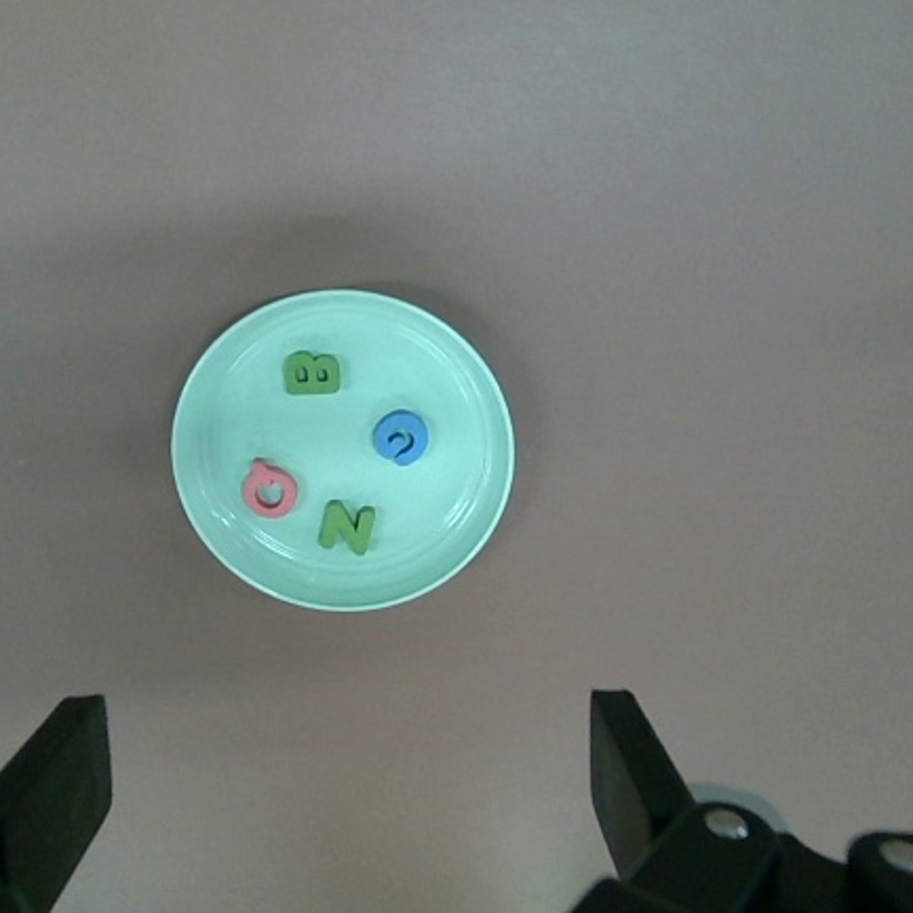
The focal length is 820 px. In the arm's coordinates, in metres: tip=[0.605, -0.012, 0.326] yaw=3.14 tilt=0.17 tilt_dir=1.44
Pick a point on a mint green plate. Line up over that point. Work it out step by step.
Mint green plate: pixel (256, 401)
Spot straight below the gripper: (391, 354)
Error right in the picture ~ -0.081 m
Error up in the picture ~ -0.028 m
Picture right, in the arm's axes = (cos(yaw), sin(yaw)) = (cos(3.14), sin(3.14)) = (-1.000, 0.002)
Picture up, in the arm's axes = (-sin(yaw), cos(yaw)) = (-0.002, -1.000)
Move = error right * picture right + error up * picture up = -0.081 * (-1.000, 0.002) + (-0.028) * (-0.002, -1.000) = (0.081, 0.028) m
Goal = tip + move = (0.605, -0.012) + (0.081, 0.028) = (0.686, 0.016) m
Length of the move = sqrt(0.081**2 + 0.028**2) = 0.086 m
Lined up to begin with (within 0.02 m)? 0.086 >= 0.02, so no
